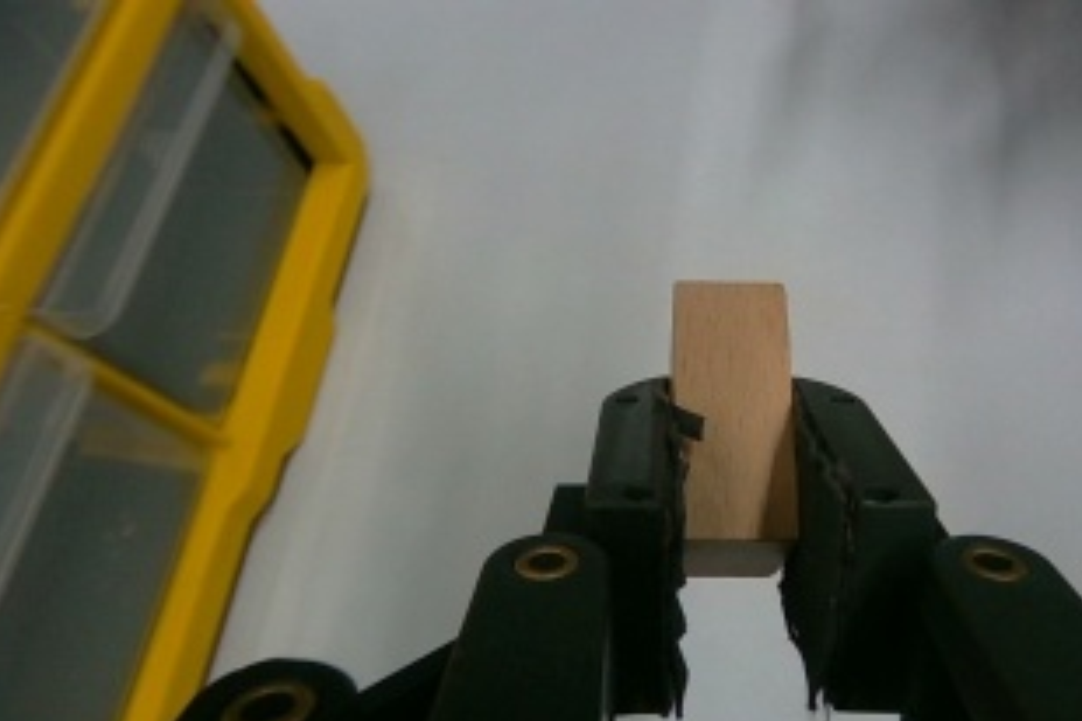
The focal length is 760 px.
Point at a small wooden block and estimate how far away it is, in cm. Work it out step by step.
Location: (730, 348)
Edge pixels: (699, 412), (790, 408)
Size in the image = sqrt((790 - 699)**2 + (412 - 408)**2) = 91 px
Actual size ~ 1.1 cm
Depth = focal length * actual size / size in the image = 760 * 1.1 / 91 = 9.2 cm
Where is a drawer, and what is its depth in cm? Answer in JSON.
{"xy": [43, 561], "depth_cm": 19.5}
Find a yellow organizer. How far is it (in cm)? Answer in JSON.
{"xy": [141, 159], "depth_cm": 20.7}
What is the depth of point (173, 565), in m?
0.240
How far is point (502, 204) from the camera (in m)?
0.313
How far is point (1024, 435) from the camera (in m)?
0.255
